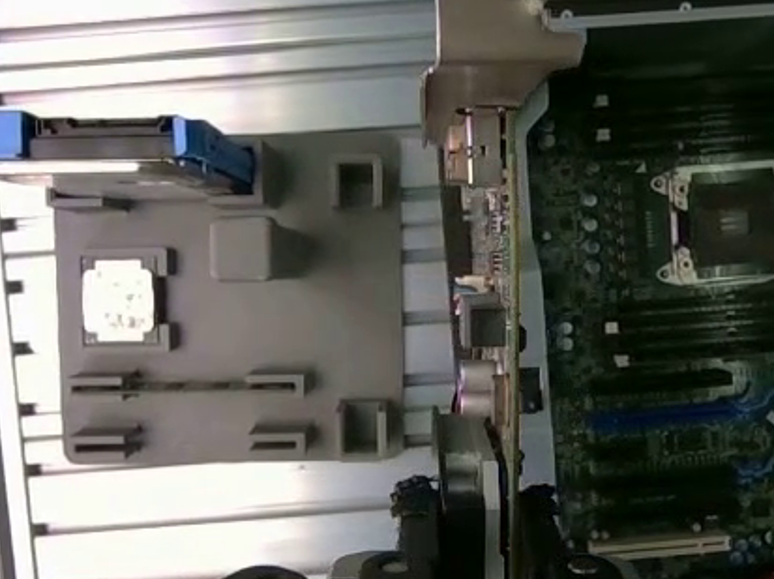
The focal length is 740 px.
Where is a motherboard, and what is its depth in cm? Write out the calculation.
Location: (744, 237)
Edges: (737, 79), (765, 562)
Size in pixels = sqrt((765 - 737)^2 + (562 - 79)^2) = 484 px
True size ≈ 30.5 cm
Depth = focal length * true size / size in pixels = 740 * 30.5 / 484 = 46.6 cm
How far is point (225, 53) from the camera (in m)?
0.468
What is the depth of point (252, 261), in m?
0.328
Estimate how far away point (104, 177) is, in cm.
33.7
